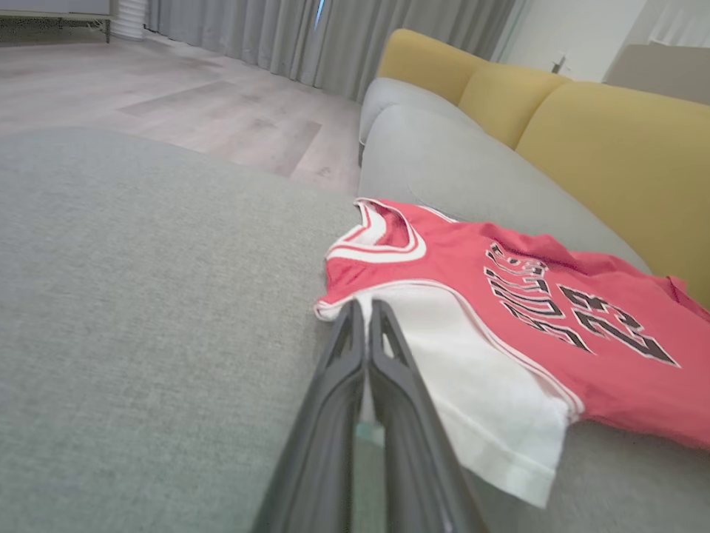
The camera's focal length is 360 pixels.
Q1. Range to the surface at x=475, y=115 in cm?
A1. approx. 213 centimeters

Q2. Figure out whether the surface at x=386, y=167 or the surface at x=343, y=33 is nearer the camera.
A2. the surface at x=386, y=167

Q3. Camera distance of the surface at x=211, y=342 in cm?
A3. approx. 17 centimeters

Q4. The surface at x=475, y=443 further away than the surface at x=376, y=147?
A4. nope

